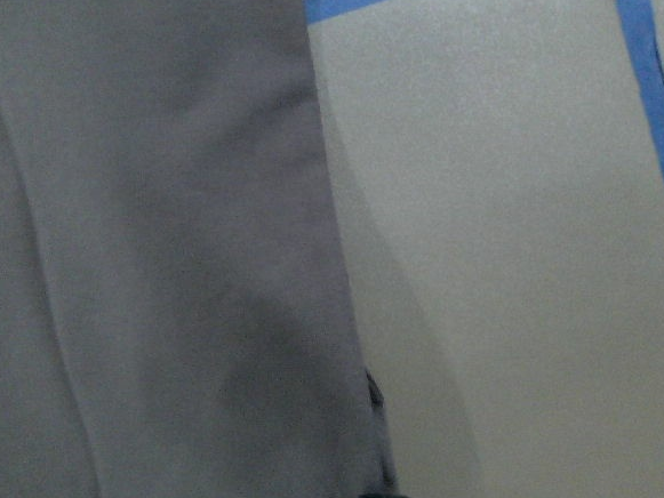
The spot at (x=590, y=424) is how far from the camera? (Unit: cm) 16.0 cm.
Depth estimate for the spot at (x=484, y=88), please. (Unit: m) About 0.170 m.
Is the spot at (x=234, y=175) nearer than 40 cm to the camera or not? yes
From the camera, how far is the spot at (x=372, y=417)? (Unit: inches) 6.7 in from the camera.
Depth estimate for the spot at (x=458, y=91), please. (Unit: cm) 17.2 cm, roughly.
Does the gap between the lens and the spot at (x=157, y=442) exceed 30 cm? no
